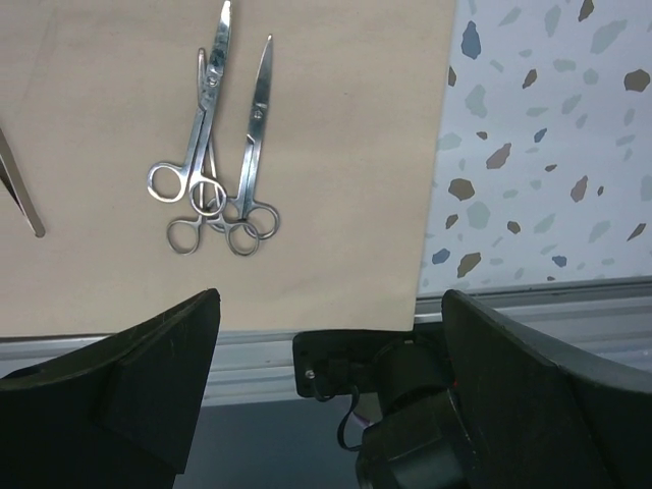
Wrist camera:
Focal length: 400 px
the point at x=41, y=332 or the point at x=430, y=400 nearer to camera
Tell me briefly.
It's the point at x=430, y=400.
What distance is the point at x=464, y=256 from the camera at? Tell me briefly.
About 326 millimetres from the camera.
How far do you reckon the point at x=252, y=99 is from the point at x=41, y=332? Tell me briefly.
It's about 259 millimetres.
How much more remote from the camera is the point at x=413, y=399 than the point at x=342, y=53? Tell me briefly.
53 millimetres, approximately.
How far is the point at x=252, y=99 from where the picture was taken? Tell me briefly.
The depth is 256 millimetres.
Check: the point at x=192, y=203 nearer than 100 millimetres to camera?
No.
